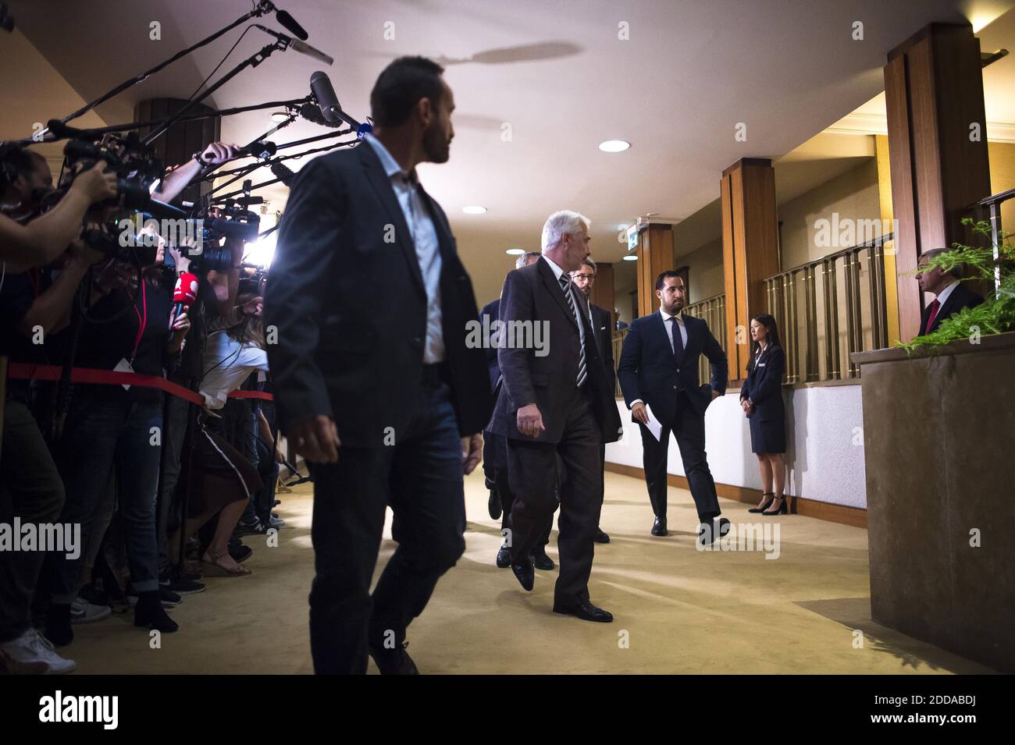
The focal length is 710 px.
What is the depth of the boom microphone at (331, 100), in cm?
270.1
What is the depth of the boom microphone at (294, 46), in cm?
321.3
